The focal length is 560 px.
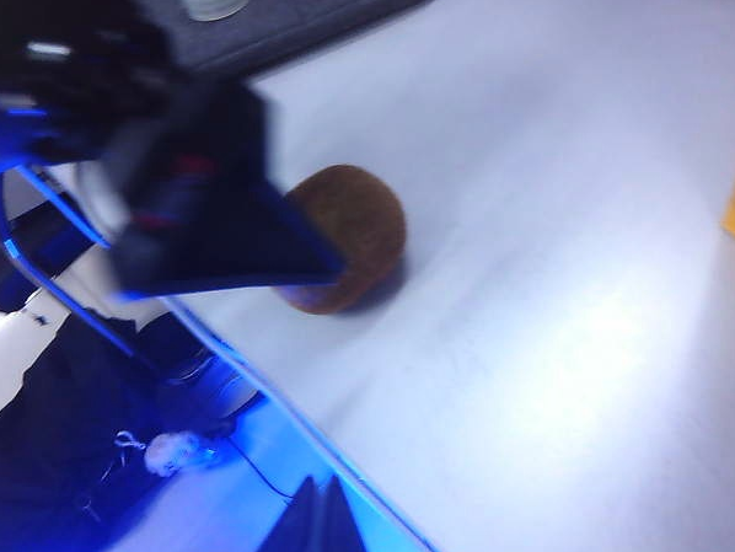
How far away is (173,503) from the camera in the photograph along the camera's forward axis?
1032 millimetres

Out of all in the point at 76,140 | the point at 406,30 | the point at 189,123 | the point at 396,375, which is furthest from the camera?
the point at 406,30

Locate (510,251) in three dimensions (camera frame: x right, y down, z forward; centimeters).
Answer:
(6.7, -1.2, 26.2)

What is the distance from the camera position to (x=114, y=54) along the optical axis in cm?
14.9

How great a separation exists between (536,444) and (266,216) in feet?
0.44

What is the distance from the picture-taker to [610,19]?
1.067 feet

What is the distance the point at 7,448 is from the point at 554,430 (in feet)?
3.12

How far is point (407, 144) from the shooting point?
1.036ft

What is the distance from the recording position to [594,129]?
0.29m

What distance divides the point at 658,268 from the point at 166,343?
3.367 ft

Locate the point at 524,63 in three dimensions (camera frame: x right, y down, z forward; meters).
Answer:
(0.091, -0.124, 0.325)

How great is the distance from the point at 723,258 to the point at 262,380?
0.21m

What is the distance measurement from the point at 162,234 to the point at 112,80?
0.05 metres

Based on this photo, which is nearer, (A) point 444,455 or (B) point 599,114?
(A) point 444,455

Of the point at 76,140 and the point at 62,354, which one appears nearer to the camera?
the point at 76,140

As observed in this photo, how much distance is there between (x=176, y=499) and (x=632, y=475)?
100.0cm

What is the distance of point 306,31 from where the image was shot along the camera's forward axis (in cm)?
36.7

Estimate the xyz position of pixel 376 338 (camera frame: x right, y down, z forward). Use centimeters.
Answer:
(0.4, 2.9, 25.7)

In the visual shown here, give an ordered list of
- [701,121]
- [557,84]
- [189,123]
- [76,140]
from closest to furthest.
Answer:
[189,123], [76,140], [701,121], [557,84]

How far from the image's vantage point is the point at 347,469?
0.23 m

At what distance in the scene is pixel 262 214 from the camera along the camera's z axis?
0.563 feet

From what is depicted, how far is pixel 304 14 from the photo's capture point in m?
0.37

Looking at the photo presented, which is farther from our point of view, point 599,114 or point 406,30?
point 406,30
